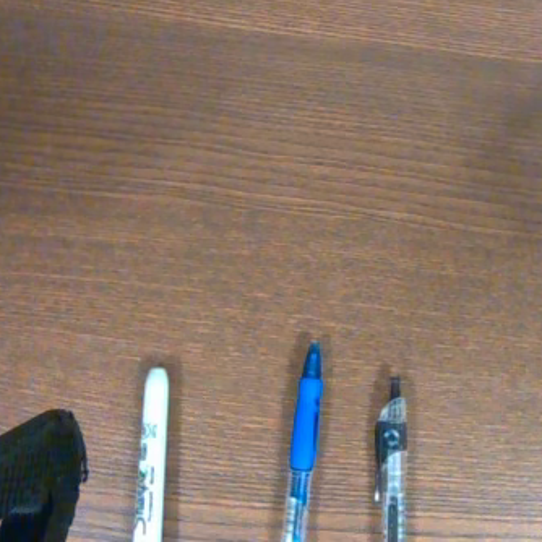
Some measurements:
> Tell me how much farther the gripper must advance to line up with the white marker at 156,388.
Roughly 12.0 cm.
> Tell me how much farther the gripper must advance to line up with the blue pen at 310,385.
Roughly 12.2 cm.
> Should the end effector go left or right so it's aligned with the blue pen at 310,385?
I'm going with left.
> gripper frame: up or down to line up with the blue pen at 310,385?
You'd move down.
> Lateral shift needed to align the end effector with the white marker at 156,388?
8.8 cm left, approximately.
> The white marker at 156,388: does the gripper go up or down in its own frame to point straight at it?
You'd move down.
